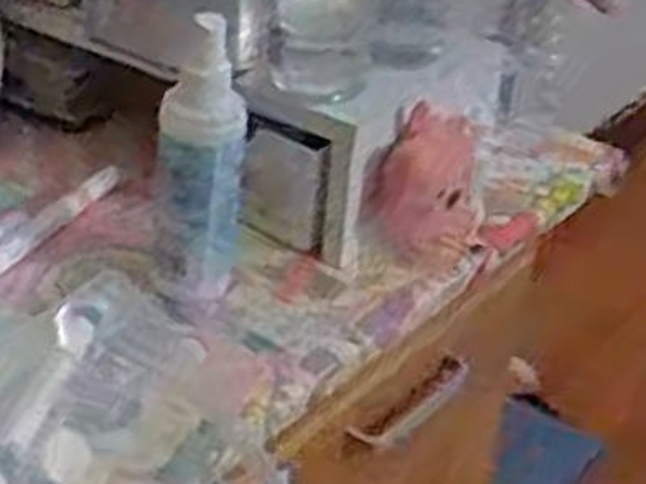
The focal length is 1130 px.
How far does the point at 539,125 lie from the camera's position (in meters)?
0.716

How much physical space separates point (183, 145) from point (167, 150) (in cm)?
1.0

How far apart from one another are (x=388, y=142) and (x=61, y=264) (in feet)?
0.561

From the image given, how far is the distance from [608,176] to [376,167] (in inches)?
8.36

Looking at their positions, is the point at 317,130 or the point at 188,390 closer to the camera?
the point at 188,390

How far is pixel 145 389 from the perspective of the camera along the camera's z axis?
47.2cm

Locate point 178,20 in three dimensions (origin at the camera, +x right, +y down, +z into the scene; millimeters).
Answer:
(-74, -114, 574)

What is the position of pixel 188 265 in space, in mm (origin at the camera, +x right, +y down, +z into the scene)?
(-64, 11, 535)

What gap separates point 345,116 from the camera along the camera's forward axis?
21.39 inches

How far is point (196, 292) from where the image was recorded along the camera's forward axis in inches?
21.19

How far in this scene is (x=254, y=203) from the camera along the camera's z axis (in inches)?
22.57

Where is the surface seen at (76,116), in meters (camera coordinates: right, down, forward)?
(-0.150, -0.077, 0.678)

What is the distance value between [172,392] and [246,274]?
107 mm

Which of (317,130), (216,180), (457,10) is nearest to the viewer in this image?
(216,180)

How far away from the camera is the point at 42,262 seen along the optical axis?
540 millimetres

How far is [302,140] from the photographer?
55.3cm

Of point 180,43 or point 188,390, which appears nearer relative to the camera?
point 188,390

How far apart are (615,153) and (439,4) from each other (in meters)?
0.161

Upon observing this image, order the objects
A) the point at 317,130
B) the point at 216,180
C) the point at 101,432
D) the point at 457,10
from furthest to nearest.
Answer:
the point at 457,10
the point at 317,130
the point at 216,180
the point at 101,432

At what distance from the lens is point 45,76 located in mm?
666

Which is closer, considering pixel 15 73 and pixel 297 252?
pixel 297 252

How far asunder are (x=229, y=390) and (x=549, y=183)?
10.97 inches

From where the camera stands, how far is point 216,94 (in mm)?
492
